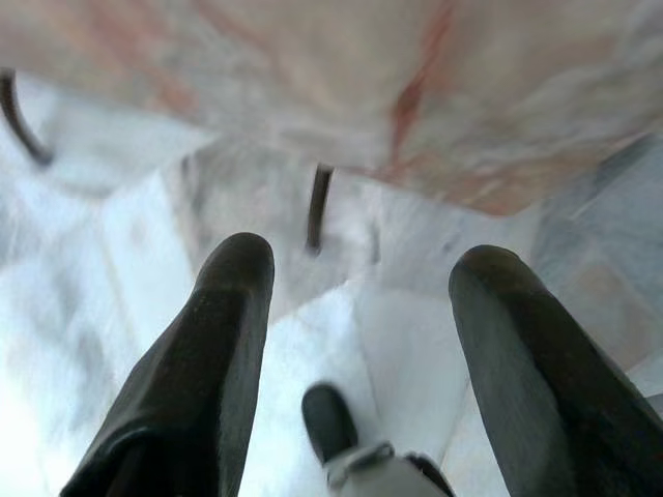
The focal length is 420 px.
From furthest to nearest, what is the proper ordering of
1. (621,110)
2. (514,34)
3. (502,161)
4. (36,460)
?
(36,460), (502,161), (621,110), (514,34)

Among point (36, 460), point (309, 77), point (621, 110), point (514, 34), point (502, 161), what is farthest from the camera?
point (36, 460)

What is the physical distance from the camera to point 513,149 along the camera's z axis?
12.09 inches

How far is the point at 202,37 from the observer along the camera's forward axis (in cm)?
27.9

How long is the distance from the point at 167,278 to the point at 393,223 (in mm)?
369

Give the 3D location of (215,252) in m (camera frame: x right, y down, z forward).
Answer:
(-0.029, 0.000, 0.102)

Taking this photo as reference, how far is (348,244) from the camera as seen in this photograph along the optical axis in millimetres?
674

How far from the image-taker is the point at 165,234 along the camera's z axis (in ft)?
2.187

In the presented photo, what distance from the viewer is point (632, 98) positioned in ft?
0.748

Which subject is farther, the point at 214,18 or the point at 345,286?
the point at 345,286

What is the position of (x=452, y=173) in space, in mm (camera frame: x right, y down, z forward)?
(101, -69, 370)

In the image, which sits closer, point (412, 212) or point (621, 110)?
point (621, 110)

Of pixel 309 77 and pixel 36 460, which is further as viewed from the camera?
pixel 36 460

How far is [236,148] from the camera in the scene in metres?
0.691

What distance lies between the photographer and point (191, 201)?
0.675m

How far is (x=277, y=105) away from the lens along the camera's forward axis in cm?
33.9

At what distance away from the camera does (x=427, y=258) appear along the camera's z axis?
0.676m

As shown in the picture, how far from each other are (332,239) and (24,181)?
0.511 metres

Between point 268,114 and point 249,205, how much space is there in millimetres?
331

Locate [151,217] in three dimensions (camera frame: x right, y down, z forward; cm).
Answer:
(-29.8, -5.3, 67.0)

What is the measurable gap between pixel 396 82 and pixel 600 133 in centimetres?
13.2

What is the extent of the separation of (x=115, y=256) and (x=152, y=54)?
0.431 meters

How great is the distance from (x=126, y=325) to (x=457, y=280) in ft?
2.131
